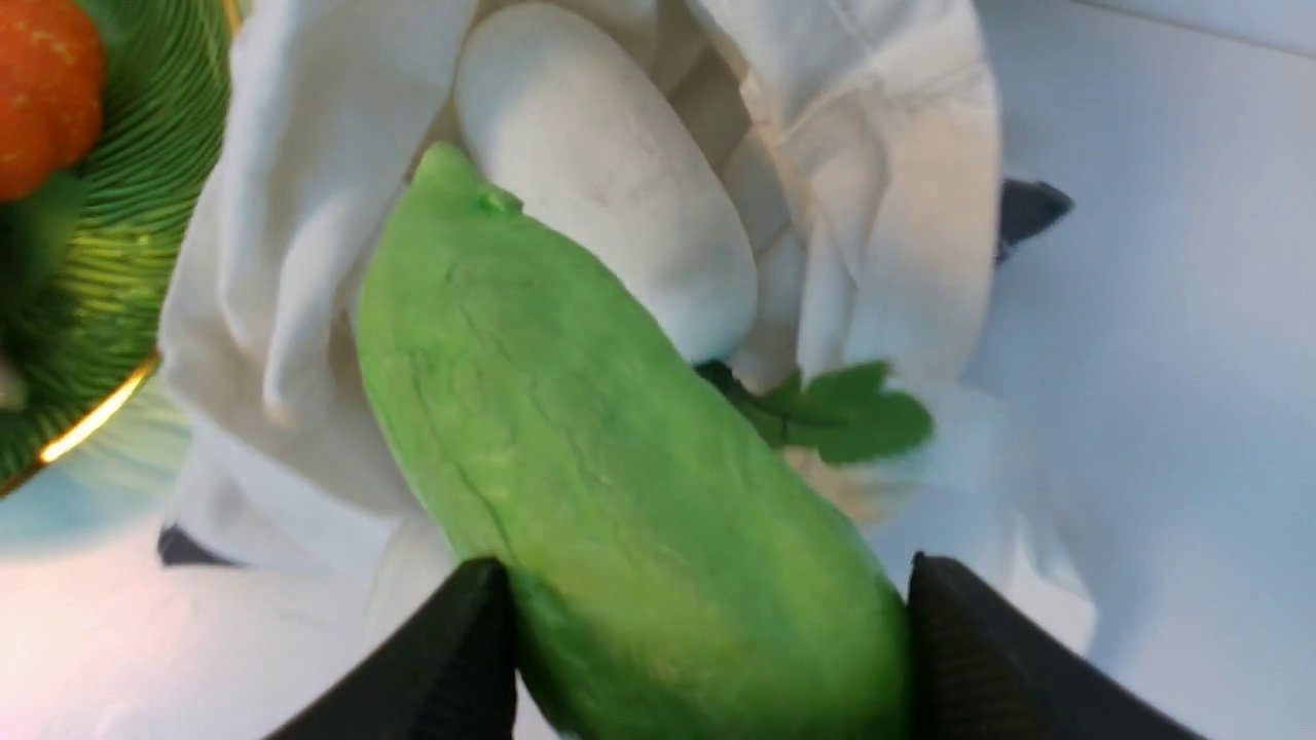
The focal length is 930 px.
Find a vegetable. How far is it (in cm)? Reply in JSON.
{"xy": [710, 607], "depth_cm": 9.3}
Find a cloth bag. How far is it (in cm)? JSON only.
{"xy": [834, 94], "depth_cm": 22.7}
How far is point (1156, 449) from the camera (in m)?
0.28
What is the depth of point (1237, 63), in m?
0.30
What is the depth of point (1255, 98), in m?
0.30
